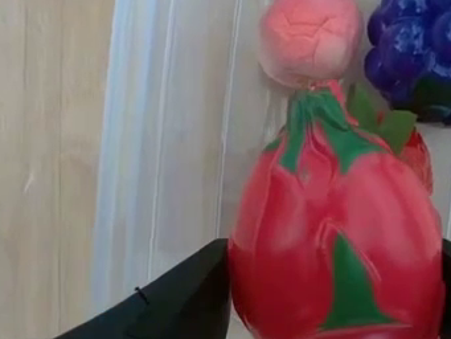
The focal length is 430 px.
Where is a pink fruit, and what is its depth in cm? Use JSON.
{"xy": [308, 32], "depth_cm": 11.7}
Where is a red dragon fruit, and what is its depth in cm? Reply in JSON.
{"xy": [335, 280], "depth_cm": 7.9}
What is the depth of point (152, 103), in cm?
14.3
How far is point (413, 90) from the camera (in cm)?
11.2
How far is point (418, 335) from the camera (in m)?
0.08
